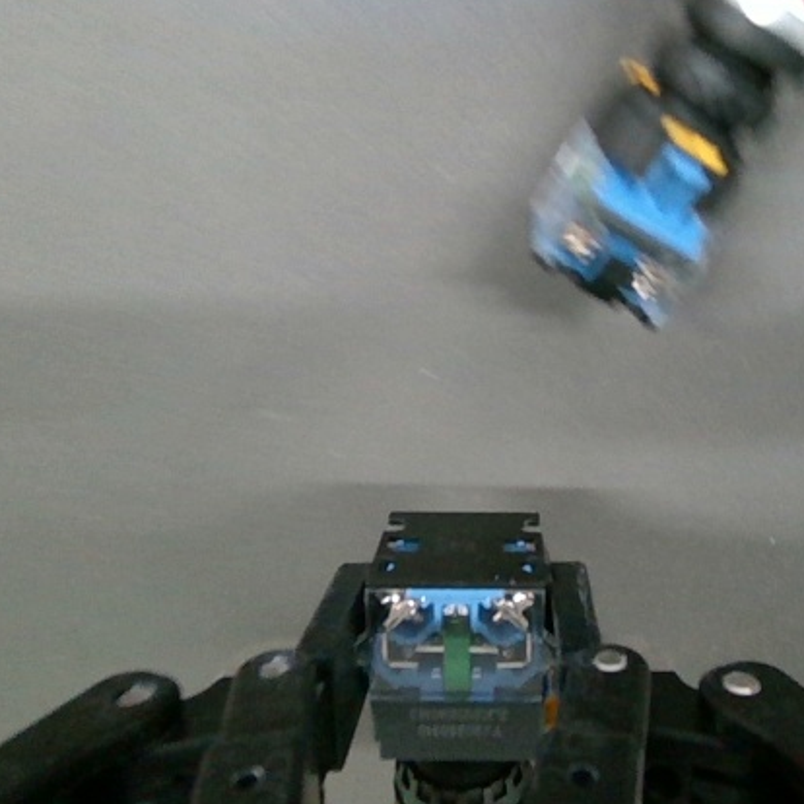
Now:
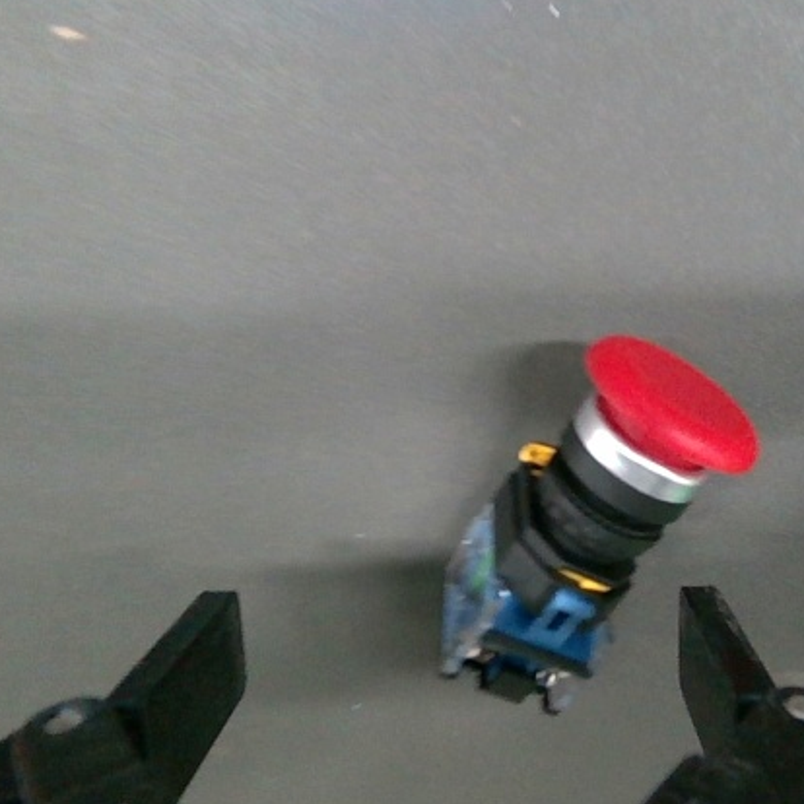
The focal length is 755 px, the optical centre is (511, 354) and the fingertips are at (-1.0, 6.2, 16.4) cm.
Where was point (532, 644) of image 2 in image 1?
[637, 227]
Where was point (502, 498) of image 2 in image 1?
[598, 104]
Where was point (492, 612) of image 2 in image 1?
[597, 186]
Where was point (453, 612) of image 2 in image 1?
[544, 222]
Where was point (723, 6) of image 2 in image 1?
out of view
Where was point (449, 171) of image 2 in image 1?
out of view
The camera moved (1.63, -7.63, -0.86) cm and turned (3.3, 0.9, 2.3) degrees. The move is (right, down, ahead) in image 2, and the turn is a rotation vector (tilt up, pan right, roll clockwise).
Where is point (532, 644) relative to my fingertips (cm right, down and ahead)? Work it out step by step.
Match in image 1: (637, 227)
Lens distortion: small
Corrected for the turn = (637, 227) rotated by (-3.3, -0.9, -2.3) degrees = (620, 267)
Parallax in y = 267 - 644 = -377 px
Pixels from centre = 267 - 354 = -87 px
Depth = (focal length * move down - pixels from centre * move ahead) / parallax = (755 * (-7.63) - (-87) * (-0.86)) / (-377) = (-5760.65 - 74.82) / (-377) = -5835.47 / (-377) = 15.5 cm
Right of the camera = (x - centre x) * depth / focal length = (532 - 511) * 15.5 / 755 = 0.4 cm
Down from the camera = (y - centre y) * depth / focal length = (644 - 354) * 15.5 / 755 = 6.0 cm
From the fingertips = (right, down, depth) - fingertips = (0.4, 6.0, 15.5) - (-1.0, 6.2, 16.4) = (1.4, -0.2, -0.9) cm
Is that point where the fingertips would close? yes
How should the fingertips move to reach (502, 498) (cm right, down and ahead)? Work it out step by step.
Match in image 1: (598, 104)
Lens distortion: small
Corrected for the turn = (598, 104) rotated by (-3.3, -0.9, -2.3) degrees = (576, 149)
Parallax in y = 149 - 498 = -349 px
Pixels from centre = 149 - 354 = -205 px
Depth = (focal length * move down - pixels from centre * move ahead) / parallax = (755 * (-7.63) - (-205) * (-0.86)) / (-349) = (-5760.65 - 176.3) / (-349) = -5936.95 / (-349) = 17.0 cm
Right of the camera = (x - centre x) * depth / focal length = (502 - 511) * 17.0 / 755 = -0.2 cm
Down from the camera = (y - centre y) * depth / focal length = (498 - 354) * 17.0 / 755 = 3.2 cm
From the fingertips = (right, down, depth) - fingertips = (-0.2, 3.2, 17.0) - (-1.0, 6.2, 16.4) = (0.8, -3.0, 0.6) cm
Is that point where the fingertips would close? no
